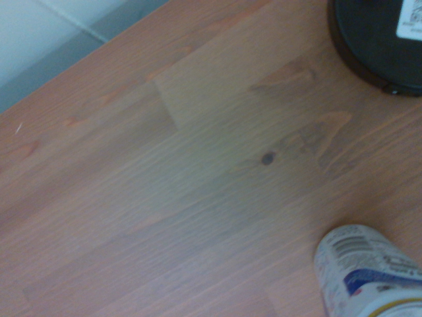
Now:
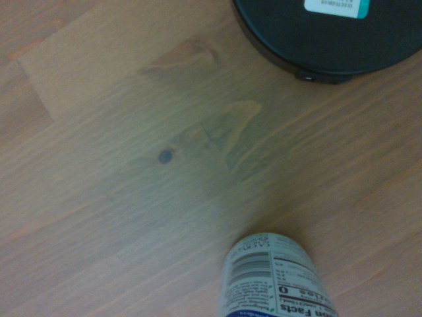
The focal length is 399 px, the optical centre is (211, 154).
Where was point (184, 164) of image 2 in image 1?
[283, 165]
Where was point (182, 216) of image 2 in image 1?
[280, 209]
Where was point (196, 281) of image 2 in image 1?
[292, 266]
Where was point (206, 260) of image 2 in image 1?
[300, 248]
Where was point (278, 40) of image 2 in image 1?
[373, 63]
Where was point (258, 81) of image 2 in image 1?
[349, 96]
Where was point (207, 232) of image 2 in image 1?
[302, 223]
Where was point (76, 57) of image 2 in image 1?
[197, 76]
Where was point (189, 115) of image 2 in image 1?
[289, 124]
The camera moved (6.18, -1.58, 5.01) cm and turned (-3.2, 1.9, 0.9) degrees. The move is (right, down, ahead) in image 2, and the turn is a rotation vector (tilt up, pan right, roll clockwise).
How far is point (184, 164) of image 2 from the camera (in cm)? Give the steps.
In image 1: (283, 165)
Lens distortion: small
With the camera's turn undone = (283, 165) rotated by (3.2, -1.9, -0.9) degrees = (269, 142)
Shift in x = 269 - 184 = 85 px
Pixels from centre = 269 - 211 = 58 px
Depth = (focal length · move right - pixels from centre · move ahead) / shift = (399 · 6.18 - 58 · 5.01) / 85 = (2465.82 - 290.58) / 85 = 2175.24 / 85 = 25.6 cm
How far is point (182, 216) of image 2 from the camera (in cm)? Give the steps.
In image 1: (280, 209)
Lens distortion: small
With the camera's turn undone = (280, 209) rotated by (3.2, -1.9, -0.9) degrees = (267, 185)
Shift in x = 267 - 182 = 85 px
Pixels from centre = 267 - 211 = 56 px
Depth = (focal length · move right - pixels from centre · move ahead) / shift = (399 · 6.18 - 56 · 5.01) / 85 = (2465.82 - 280.56) / 85 = 2185.26 / 85 = 25.7 cm
